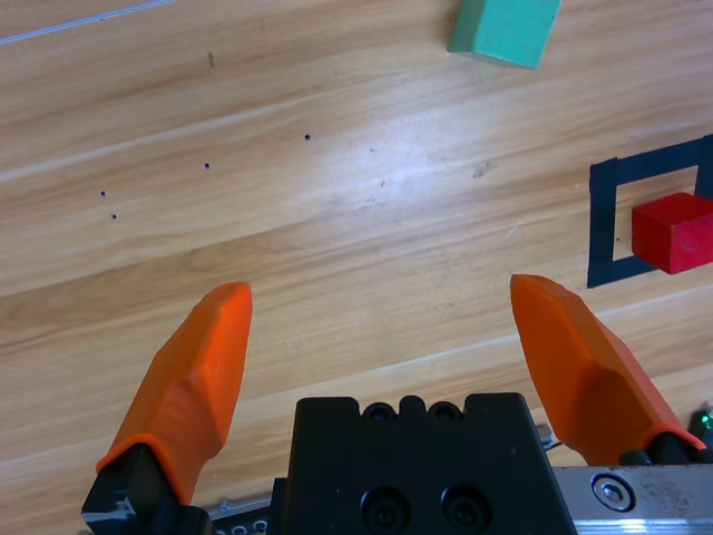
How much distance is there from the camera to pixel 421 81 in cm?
27.2

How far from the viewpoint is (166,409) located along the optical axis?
3.36 inches

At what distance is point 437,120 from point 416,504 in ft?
0.86

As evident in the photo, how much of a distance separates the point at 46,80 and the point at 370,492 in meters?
0.29

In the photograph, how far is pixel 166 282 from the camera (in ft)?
1.02

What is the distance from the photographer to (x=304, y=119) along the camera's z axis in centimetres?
27.5

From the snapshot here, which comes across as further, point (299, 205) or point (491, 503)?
point (299, 205)

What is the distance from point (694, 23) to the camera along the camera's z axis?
0.27 meters

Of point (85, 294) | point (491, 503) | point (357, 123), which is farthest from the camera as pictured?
point (85, 294)

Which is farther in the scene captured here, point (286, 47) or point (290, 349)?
point (290, 349)

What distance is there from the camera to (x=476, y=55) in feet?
0.80

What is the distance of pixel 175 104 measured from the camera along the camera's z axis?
0.861ft

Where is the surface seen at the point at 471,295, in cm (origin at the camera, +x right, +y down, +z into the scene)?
(9.2, 2.0, 34.5)

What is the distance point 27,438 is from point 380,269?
0.32m

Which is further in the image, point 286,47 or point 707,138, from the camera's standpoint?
point 707,138

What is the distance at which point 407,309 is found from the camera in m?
0.34

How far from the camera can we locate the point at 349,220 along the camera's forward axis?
0.31 metres

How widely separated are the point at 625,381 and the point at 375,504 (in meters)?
0.06

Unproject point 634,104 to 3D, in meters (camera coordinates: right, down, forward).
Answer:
(0.188, -0.113, 0.293)

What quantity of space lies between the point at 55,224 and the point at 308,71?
0.632 ft

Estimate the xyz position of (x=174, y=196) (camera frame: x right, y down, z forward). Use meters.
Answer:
(-0.119, -0.049, 0.287)

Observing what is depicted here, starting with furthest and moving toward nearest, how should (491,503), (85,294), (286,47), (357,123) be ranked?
(85,294)
(357,123)
(286,47)
(491,503)

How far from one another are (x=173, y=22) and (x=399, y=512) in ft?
0.90
